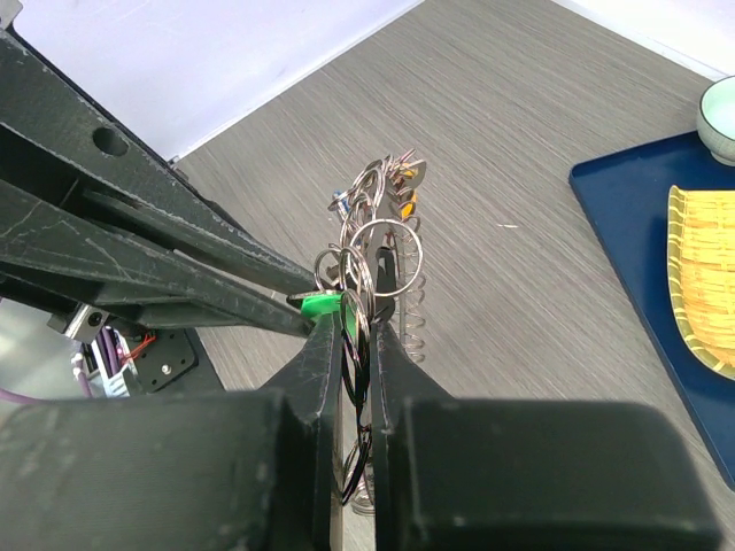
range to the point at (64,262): 12 cm
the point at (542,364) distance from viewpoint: 45 cm
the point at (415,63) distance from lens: 69 cm
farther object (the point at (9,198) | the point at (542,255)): The point at (542,255)
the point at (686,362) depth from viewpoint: 42 cm
